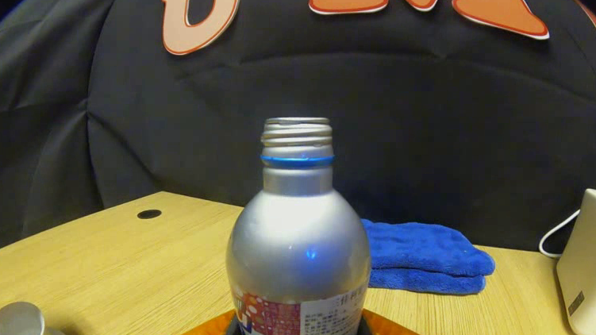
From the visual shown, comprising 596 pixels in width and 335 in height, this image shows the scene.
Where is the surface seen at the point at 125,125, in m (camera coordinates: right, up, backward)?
(-0.414, 0.134, -0.508)

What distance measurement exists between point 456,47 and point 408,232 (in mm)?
285

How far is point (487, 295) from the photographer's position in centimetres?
19.5

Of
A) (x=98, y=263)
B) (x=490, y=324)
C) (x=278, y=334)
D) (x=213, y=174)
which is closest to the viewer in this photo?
(x=278, y=334)

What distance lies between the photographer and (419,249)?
25.7 cm

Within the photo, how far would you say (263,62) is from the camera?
0.361 metres

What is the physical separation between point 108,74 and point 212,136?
387 mm

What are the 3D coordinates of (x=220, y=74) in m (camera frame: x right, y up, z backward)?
(-0.131, 0.186, -0.396)

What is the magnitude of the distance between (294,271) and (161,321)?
0.643 feet

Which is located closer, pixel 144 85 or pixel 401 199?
pixel 401 199

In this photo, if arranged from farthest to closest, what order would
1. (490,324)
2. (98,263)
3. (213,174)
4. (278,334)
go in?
(213,174) → (98,263) → (490,324) → (278,334)

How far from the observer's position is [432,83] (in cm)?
27.1

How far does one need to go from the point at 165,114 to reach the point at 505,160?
1.947 feet

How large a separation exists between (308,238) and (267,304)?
0.031 metres

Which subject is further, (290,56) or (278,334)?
(290,56)

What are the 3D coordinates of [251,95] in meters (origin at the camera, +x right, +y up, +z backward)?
(-0.072, 0.133, -0.389)

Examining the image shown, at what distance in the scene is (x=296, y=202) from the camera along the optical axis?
0.085 metres

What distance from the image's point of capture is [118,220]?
1.321 ft

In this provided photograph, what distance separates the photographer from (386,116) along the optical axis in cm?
31.3

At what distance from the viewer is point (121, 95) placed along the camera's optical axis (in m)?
0.492

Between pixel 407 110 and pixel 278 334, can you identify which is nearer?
pixel 278 334

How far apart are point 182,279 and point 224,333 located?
17.0 centimetres

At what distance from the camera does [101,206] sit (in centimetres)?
58.8
